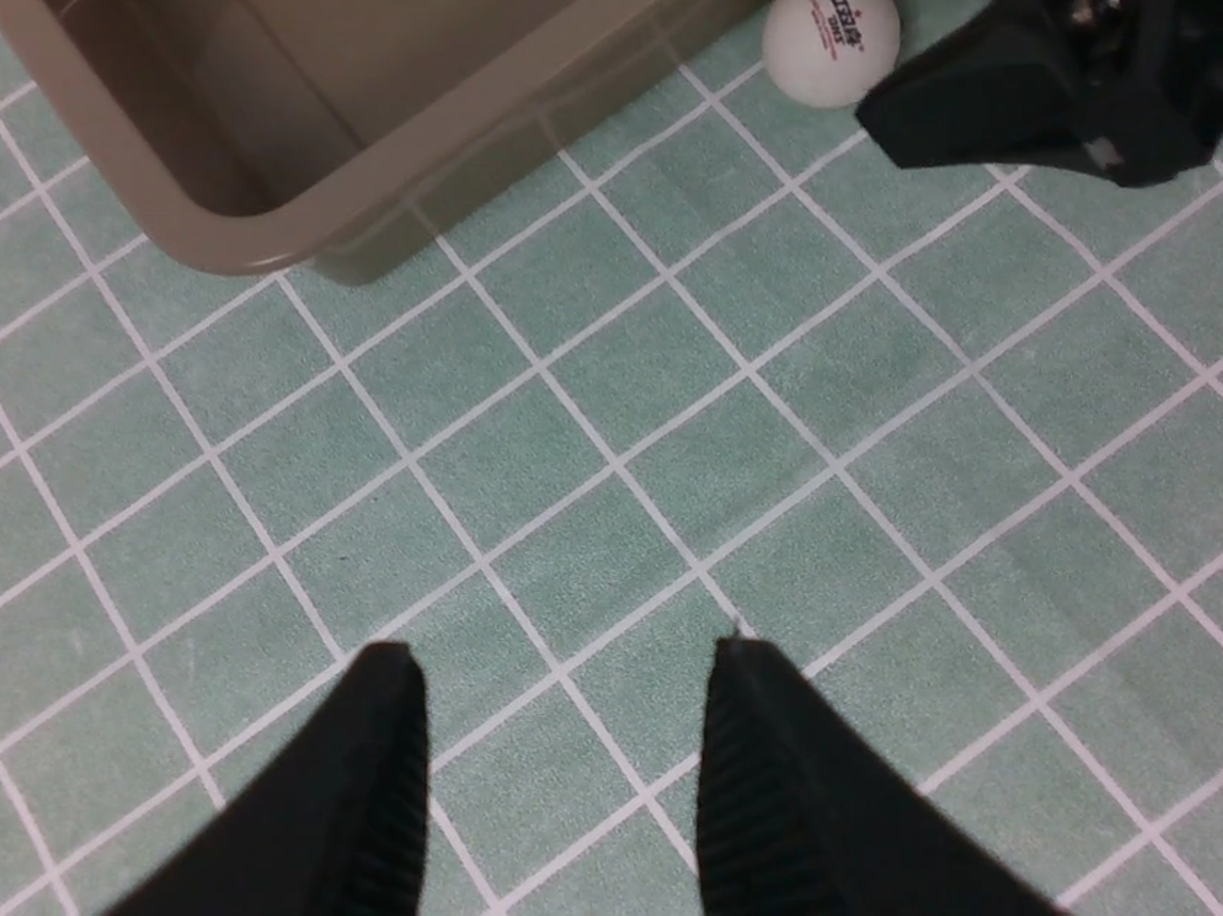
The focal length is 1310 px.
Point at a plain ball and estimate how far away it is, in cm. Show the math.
Location: (835, 26)
Edges: (762, 38), (899, 38)
Size in pixels = 899 - 762 = 137 px
True size ≈ 4.1 cm
Depth = focal length × true size / size in pixels = 1310 × 4.1 / 137 = 39.2 cm
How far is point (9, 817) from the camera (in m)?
0.37
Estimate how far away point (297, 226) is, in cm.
31.9
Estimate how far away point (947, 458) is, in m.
0.37
